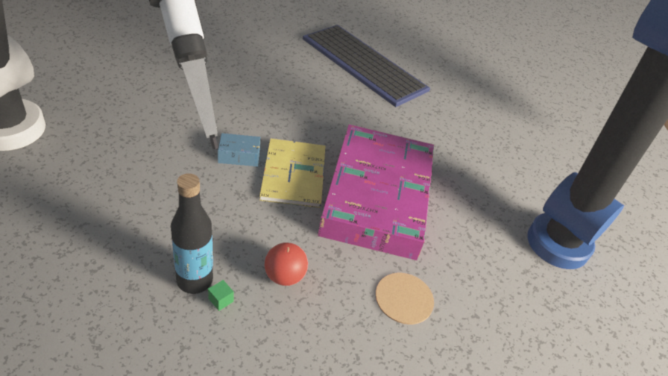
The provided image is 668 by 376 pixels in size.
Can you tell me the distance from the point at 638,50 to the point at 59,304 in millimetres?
1779

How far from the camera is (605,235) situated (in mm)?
1126

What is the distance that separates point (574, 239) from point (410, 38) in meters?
0.815

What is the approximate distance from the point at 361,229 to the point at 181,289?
32.4cm

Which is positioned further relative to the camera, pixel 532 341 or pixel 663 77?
pixel 532 341

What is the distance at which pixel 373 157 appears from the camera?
111.2 centimetres

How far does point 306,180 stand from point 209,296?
323 millimetres

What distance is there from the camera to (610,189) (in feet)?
2.974

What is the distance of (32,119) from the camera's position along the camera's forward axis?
3.534 feet

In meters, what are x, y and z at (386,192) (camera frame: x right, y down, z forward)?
(0.101, 0.009, 1.044)

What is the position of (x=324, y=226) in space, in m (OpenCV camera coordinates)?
(-0.017, 0.070, 0.992)

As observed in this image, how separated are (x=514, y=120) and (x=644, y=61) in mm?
628

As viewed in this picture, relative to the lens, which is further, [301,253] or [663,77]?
[301,253]

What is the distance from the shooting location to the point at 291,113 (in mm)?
1264

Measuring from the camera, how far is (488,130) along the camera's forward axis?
132.8cm

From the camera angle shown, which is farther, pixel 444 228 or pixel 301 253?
pixel 444 228

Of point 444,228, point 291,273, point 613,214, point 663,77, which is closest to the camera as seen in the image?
point 663,77

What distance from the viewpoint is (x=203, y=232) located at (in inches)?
31.58

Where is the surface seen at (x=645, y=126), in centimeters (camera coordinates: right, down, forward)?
(45.2, -8.9, 79.2)

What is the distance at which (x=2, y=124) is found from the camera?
1041mm

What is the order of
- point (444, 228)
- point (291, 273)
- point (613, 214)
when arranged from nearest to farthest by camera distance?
point (291, 273) < point (613, 214) < point (444, 228)

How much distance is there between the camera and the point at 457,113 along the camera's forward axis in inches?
53.55

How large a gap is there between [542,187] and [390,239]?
17.03 inches
